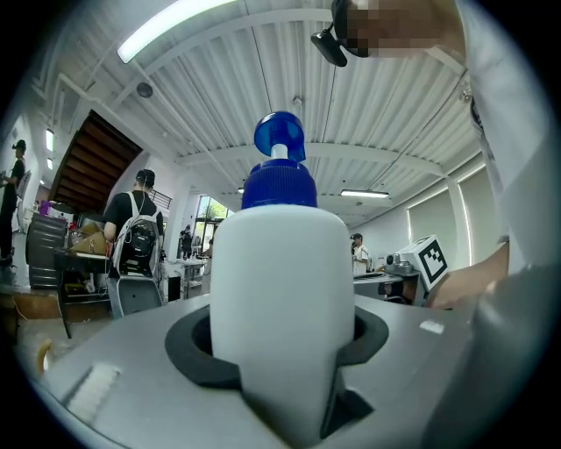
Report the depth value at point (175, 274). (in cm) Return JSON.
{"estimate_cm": 185.3}
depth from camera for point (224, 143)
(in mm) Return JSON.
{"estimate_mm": 1982}
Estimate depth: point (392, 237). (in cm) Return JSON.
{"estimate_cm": 377.1}
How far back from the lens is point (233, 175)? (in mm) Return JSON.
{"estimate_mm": 3038}
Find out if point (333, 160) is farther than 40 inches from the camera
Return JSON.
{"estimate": true}
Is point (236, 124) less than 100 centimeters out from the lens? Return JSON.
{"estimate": false}
